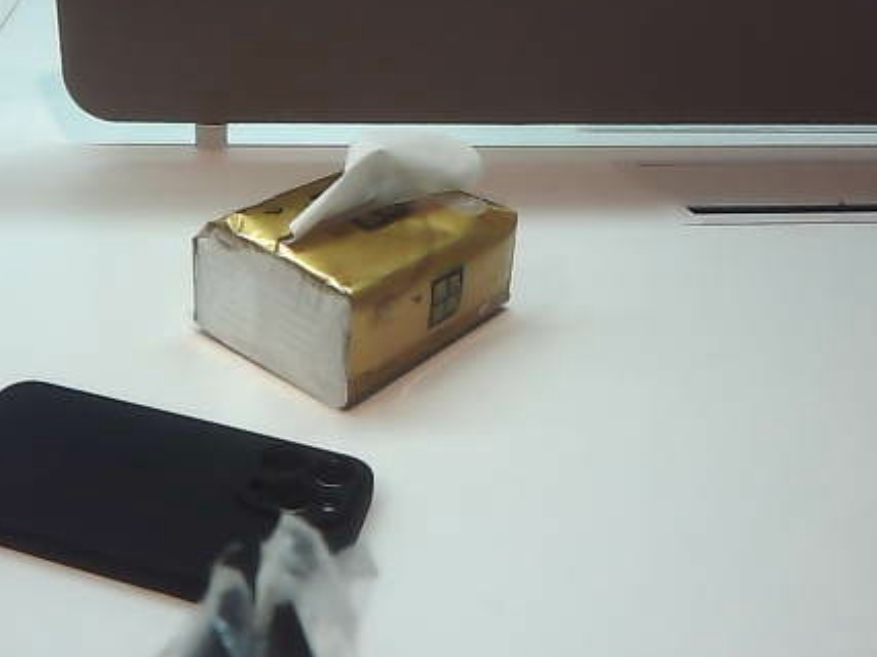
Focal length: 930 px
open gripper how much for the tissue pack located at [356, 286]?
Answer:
3.7in
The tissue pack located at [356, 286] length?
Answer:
6.2in
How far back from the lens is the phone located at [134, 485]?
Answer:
13.5in
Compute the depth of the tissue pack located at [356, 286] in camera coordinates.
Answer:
15.3in
